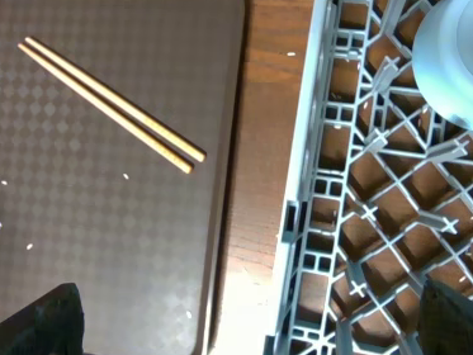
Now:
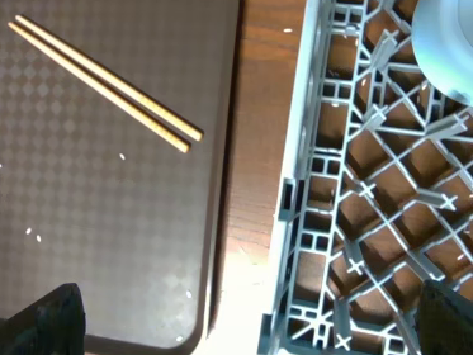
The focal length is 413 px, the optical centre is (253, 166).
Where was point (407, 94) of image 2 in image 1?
[408, 117]
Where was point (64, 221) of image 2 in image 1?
[66, 239]
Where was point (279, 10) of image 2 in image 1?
[283, 35]
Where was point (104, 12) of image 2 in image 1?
[112, 34]
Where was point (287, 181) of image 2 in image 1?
[290, 203]
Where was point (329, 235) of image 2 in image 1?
[331, 256]
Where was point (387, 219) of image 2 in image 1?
[389, 241]
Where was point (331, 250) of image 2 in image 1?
[334, 271]
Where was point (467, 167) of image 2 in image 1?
[468, 190]
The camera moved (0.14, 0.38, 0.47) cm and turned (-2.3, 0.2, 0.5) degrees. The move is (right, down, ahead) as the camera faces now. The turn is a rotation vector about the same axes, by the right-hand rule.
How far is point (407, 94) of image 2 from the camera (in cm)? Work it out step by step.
Same point in image 1: (408, 117)
Lens distortion: small
With the camera's turn undone = (408, 117) rotated by (2.3, -0.2, -0.5) degrees = (407, 99)
Shift in y = 99 − 94 = 5 px, too small to triangulate
Depth by eye ≈ 34.4 cm
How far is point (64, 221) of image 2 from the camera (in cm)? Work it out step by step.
Same point in image 1: (66, 239)
Lens distortion: small
With the camera's turn undone = (66, 239) rotated by (2.3, -0.2, -0.5) degrees = (66, 224)
Shift in y = 224 − 221 = 3 px, too small to triangulate
Depth by eye ≈ 41.9 cm
